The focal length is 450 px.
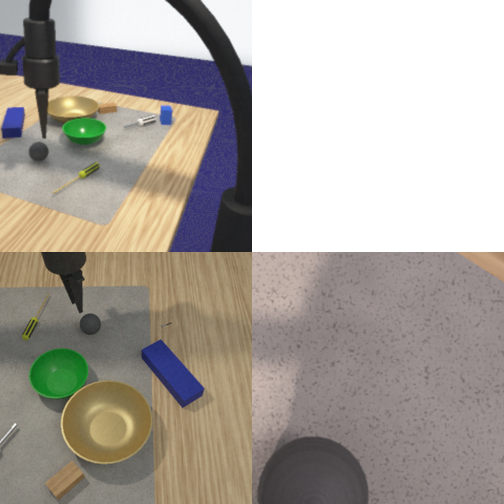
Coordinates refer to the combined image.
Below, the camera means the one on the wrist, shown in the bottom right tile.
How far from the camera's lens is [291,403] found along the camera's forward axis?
0.218 meters

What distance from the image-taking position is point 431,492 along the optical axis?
228 millimetres

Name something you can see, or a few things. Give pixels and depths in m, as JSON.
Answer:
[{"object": "ball", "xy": [313, 494], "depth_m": 0.173}]

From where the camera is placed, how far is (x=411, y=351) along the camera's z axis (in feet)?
0.748

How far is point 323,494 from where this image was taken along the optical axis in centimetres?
17.4

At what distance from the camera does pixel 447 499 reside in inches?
9.03

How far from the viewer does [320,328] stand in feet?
0.725

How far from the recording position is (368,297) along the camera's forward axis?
0.738 feet

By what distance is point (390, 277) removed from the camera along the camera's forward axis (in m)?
0.227
